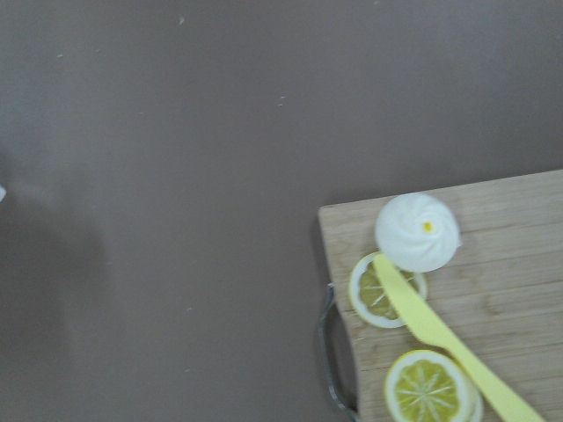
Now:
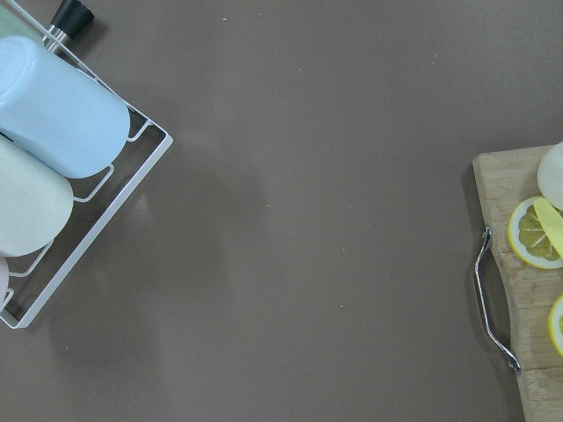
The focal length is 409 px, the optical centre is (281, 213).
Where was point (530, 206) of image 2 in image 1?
[370, 262]
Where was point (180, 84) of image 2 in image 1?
[12, 132]
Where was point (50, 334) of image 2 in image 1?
out of view
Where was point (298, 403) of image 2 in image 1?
out of view
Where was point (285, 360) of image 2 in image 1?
out of view
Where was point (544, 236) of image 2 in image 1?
[384, 294]
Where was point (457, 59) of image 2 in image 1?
[307, 98]
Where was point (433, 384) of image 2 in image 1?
out of view
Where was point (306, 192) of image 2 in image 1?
[149, 250]
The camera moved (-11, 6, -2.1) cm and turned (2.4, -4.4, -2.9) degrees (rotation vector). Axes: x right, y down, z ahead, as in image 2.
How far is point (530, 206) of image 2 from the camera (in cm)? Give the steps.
Match in image 1: (370, 262)
Lens distortion: small
With the camera's turn undone = (370, 262) rotated by (-2.4, 4.4, 2.9) degrees = (401, 286)
Disparity in x = 401 − 530 = -129 px
Pixels from centre = 401 − 281 = 120 px
Depth = (focal length × move right − pixels from centre × move ahead) / disparity = (409 × (-11) − 120 × (-2.1)) / (-129) = (-4499 − (-252)) / (-129) = -4247 / (-129) = 32.9 cm
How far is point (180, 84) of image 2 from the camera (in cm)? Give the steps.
Match in image 1: (12, 132)
Lens distortion: small
With the camera's turn undone = (12, 132) rotated by (-2.4, 4.4, 2.9) degrees = (60, 141)
Disparity in x = 60 − 180 = -120 px
Pixels from centre = 60 − 281 = -221 px
Depth = (focal length × move right − pixels from centre × move ahead) / disparity = (409 × (-11) − (-221) × (-2.1)) / (-120) = (-4499 − 464.1) / (-120) = -4963.1 / (-120) = 41.4 cm
